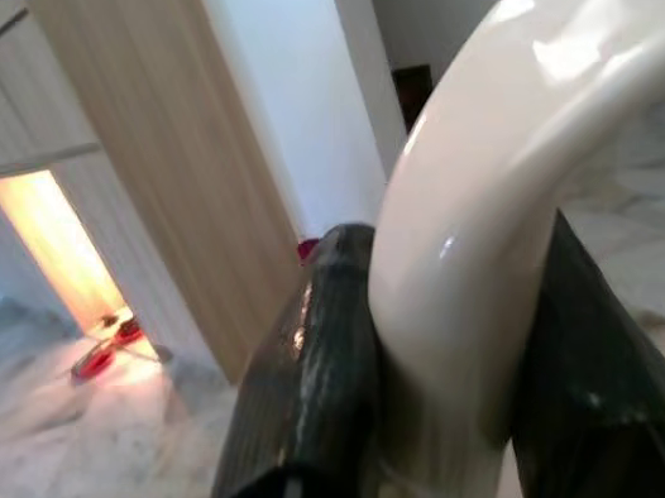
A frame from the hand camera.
Operator: How far does the camera sit from pixel column 397, row 331?
Robot: 6.1 centimetres
Operator: What depth would a depth sensor at the camera report for pixel column 431, row 494?
Robot: 7.6 centimetres
Operator: Pixel column 433, row 374 — depth?
Robot: 6.2 centimetres
